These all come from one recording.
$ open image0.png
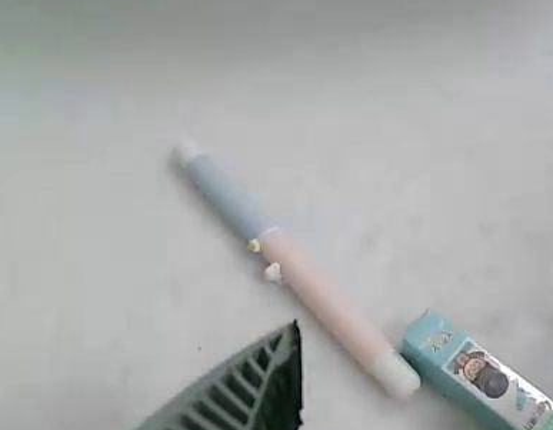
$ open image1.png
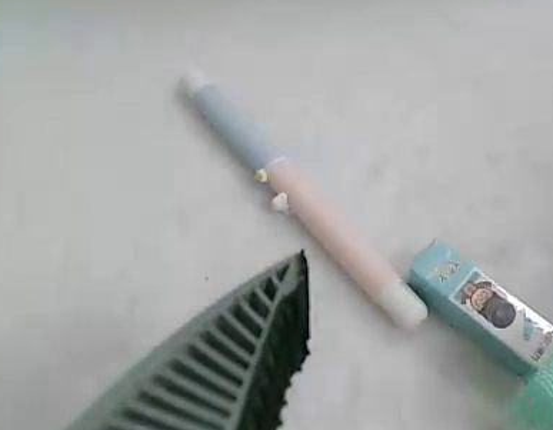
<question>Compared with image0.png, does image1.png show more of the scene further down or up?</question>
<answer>Down.</answer>
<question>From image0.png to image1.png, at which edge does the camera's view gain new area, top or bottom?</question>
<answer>Bottom.</answer>
